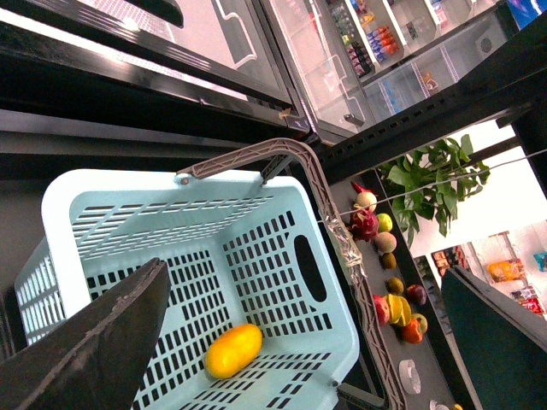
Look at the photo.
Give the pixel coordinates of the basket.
282,213

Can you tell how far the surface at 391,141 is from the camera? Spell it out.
Seventy-three centimetres

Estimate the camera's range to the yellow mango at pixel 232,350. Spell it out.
Forty-nine centimetres

